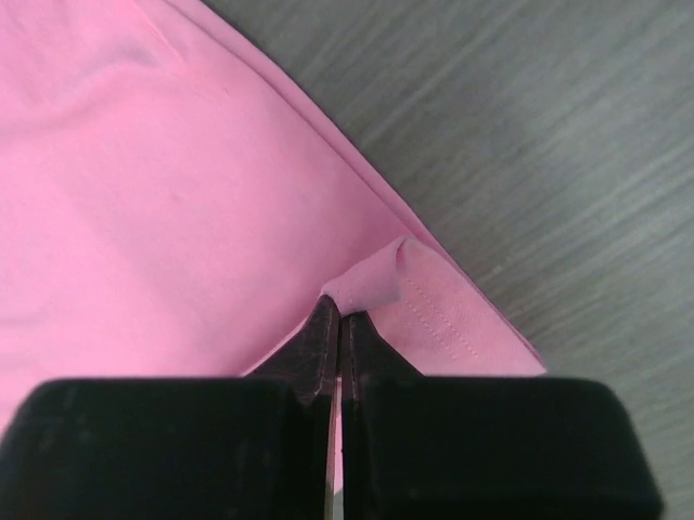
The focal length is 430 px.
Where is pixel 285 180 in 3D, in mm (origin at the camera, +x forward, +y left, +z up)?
(178, 26, 33)

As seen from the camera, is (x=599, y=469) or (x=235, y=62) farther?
(x=235, y=62)

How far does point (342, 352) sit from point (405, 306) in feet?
0.22

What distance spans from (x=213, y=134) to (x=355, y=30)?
0.237ft

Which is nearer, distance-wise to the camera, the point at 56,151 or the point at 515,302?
the point at 515,302

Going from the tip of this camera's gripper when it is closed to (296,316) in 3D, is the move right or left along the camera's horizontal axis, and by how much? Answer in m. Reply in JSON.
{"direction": "left", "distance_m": 0.021}

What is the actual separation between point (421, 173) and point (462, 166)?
15 millimetres

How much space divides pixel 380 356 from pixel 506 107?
0.347 feet

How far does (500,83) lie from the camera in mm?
147

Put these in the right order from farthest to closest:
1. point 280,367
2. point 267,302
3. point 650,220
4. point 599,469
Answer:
point 267,302 → point 650,220 → point 280,367 → point 599,469

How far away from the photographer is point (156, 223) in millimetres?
200

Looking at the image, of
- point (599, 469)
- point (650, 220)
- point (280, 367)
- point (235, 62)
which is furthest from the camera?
point (235, 62)

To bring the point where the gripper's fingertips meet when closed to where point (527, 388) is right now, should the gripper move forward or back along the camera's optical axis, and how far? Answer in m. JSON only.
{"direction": "back", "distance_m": 0.115}

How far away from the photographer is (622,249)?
15.2 cm

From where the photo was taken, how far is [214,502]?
0.03 meters

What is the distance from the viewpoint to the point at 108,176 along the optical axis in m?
0.20

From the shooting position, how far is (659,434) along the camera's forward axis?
16.8cm

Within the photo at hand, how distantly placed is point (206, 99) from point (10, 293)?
0.563 ft

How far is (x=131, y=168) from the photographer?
0.20 meters

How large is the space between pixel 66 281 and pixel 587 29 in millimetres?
260

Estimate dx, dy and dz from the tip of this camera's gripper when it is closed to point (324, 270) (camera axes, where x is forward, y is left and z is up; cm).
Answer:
(3.6, 0.8, 1.3)

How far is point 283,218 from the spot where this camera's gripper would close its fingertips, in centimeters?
5.5

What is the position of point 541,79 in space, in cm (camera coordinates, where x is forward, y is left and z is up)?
(14.3, -6.6, 6.1)

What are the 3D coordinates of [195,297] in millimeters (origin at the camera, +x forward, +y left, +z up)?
(207, 75, -19)

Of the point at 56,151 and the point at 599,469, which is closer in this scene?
the point at 599,469

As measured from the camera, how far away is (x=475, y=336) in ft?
0.55

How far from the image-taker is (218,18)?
0.17 metres
